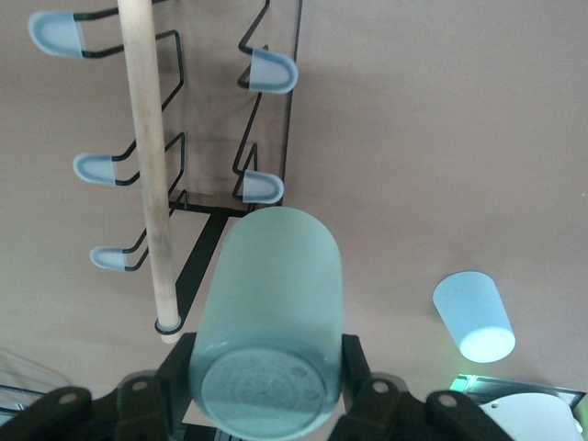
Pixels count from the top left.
Input: What's the depth to the light blue cup at (x=474, y=315)?
Output: The distance from the camera to the light blue cup at (x=474, y=315) comes out to 15.2 inches.
Input: I want to know how far the point at (x=279, y=322) is from the camera.
Output: The estimated depth of the point at (x=279, y=322) from the camera is 5.0 inches.
Input: Where along the depth axis is the mint green cup at (x=272, y=311), counting from the camera?
Output: From the lens, the mint green cup at (x=272, y=311) is about 5.2 inches away.
Input: Need depth of the point at (x=282, y=120) from the camera.
Output: The camera sees the point at (x=282, y=120) at a depth of 13.6 inches.
Input: between the point at (x=113, y=220) and the point at (x=523, y=421) which is further from camera
Output: As for the point at (x=113, y=220) and the point at (x=523, y=421), the farther away is the point at (x=523, y=421).
Input: Estimate the distance that separates the mint green cup at (x=272, y=311) and the light blue cup at (x=474, y=315).
Output: The mint green cup at (x=272, y=311) and the light blue cup at (x=474, y=315) sit about 13.1 inches from each other.
Input: Seen from the camera, which is farther off, the point at (x=229, y=427) or the point at (x=39, y=342)?
Output: From the camera's viewpoint, the farther of the point at (x=229, y=427) and the point at (x=39, y=342) is the point at (x=39, y=342).
